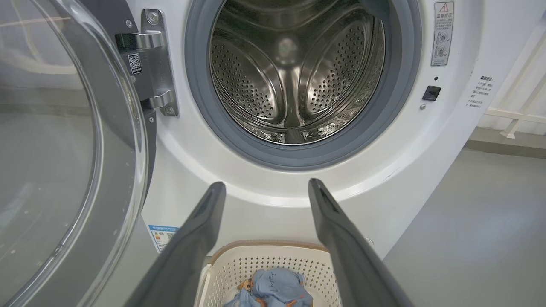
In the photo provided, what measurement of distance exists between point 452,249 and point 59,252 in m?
0.883

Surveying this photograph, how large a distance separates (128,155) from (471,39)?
1.378 ft

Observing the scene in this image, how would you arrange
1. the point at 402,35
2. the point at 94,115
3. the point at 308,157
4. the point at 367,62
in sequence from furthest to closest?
the point at 367,62 → the point at 308,157 → the point at 402,35 → the point at 94,115

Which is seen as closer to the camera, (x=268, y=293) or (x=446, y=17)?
(x=446, y=17)

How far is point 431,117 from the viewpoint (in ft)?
1.074

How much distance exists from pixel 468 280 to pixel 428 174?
42.6cm

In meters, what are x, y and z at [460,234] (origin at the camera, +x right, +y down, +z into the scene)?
(0.619, 0.282, 0.662)

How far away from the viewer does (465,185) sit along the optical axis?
894 mm

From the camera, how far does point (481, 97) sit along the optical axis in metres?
0.294

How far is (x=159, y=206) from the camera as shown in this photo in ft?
1.349

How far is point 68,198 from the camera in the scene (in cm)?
19.2

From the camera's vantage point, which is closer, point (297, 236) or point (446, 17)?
point (446, 17)

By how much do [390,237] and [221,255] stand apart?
38.3 centimetres

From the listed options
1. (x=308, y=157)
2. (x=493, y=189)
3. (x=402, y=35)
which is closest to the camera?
(x=402, y=35)

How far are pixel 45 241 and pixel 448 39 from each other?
503mm

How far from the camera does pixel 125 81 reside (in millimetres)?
140

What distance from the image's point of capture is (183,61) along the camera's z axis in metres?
0.286

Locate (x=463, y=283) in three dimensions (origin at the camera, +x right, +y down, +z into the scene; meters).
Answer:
(0.509, 0.359, 0.525)

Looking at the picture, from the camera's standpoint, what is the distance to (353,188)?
1.320 ft

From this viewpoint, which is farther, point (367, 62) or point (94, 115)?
point (367, 62)

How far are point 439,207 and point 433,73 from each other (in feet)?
2.274

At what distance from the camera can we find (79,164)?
197mm

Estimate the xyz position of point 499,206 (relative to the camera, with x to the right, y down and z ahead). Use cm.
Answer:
(91.9, 23.3, 79.7)
